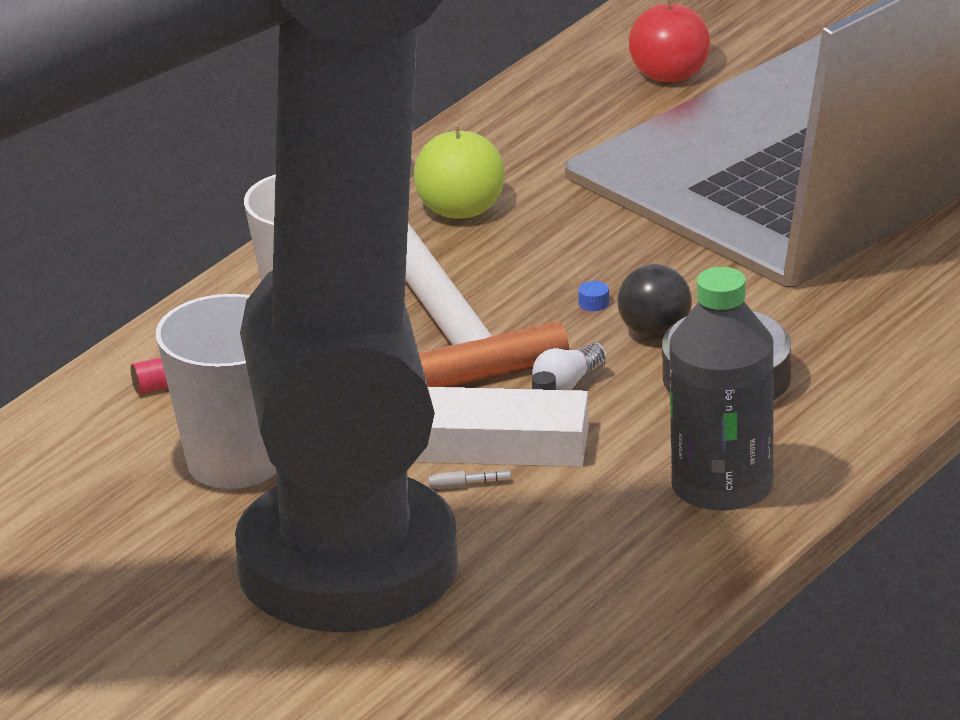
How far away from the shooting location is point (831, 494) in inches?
109.07

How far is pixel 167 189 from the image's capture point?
4457 millimetres

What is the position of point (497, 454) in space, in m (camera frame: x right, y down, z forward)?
(0.011, 0.061, 2.808)

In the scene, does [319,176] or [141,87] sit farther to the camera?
[141,87]

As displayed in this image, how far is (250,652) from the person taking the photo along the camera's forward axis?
264.7 cm

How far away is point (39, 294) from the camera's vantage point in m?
4.289

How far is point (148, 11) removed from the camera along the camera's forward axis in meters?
2.452

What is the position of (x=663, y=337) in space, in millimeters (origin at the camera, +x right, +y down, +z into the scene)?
(124, -15, 2937)

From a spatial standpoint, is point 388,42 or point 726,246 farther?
point 726,246

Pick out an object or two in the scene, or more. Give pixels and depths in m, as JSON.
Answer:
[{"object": "bottle", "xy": [721, 398], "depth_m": 2.714}, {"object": "bulb", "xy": [570, 364], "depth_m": 2.865}]

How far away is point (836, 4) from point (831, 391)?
1.807 ft

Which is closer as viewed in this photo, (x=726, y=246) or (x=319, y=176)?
(x=319, y=176)

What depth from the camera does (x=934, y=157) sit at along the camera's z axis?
9.922 ft

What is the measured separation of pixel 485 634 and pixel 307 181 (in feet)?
1.036

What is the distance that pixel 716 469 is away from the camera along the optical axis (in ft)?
9.000

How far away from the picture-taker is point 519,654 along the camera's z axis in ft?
8.647

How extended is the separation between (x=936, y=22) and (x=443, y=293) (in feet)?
1.243

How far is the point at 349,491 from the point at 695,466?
25.2 cm
